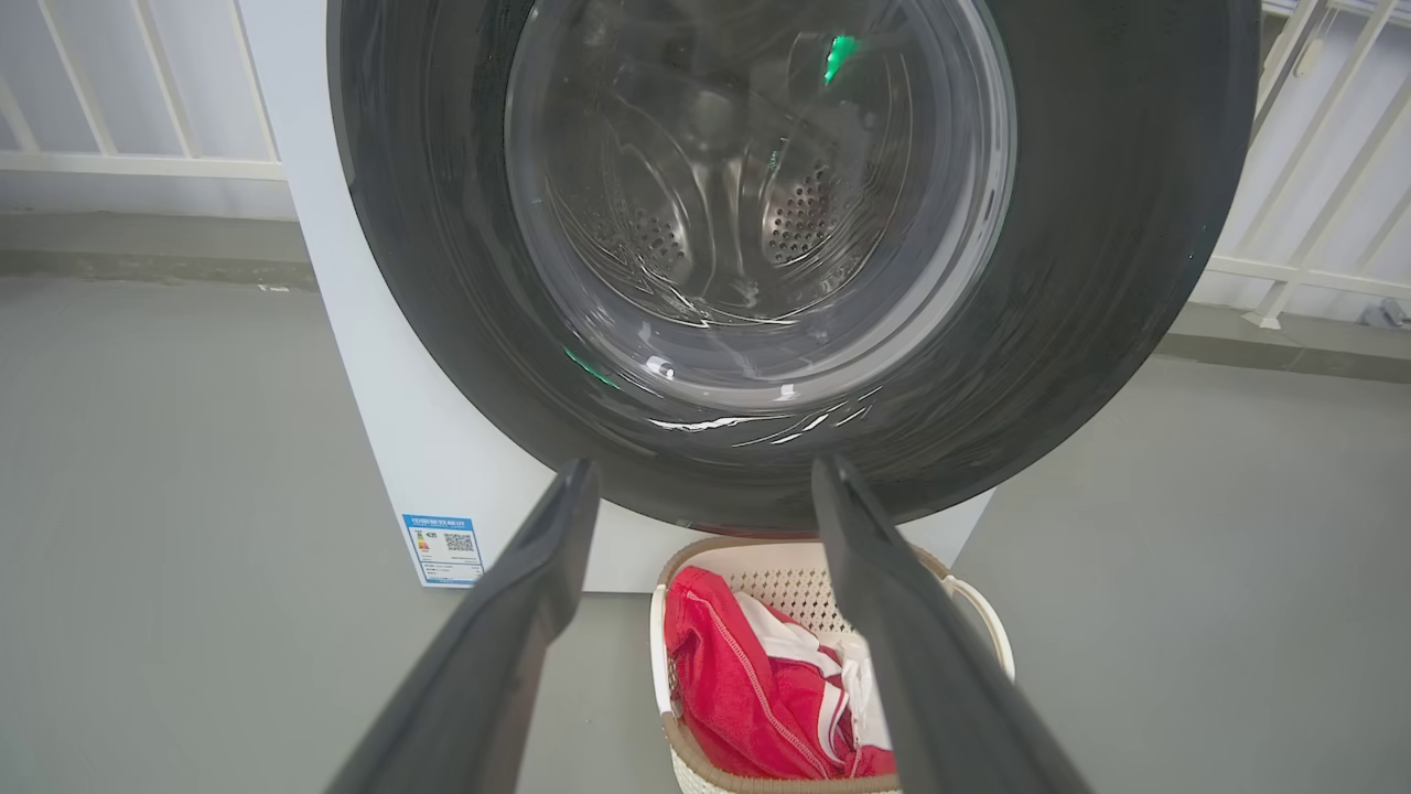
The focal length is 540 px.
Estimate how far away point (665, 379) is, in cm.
44.5
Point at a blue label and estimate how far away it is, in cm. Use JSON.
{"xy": [445, 546], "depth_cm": 57.6}
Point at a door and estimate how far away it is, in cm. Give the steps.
Pixel: (1102, 221)
Opposite edges: (378, 267), (1204, 267)
Size in the image = 1204 − 378 = 826 px
Physical size ≈ 49.7 cm
Depth = focal length × physical size ÷ size in the image = 540 × 49.7 ÷ 826 = 32.5 cm
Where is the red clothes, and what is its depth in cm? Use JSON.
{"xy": [738, 684], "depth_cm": 46.2}
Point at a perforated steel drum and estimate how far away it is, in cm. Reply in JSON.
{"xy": [804, 204], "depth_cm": 41.8}
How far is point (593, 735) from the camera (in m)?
0.531
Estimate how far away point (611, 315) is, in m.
0.449
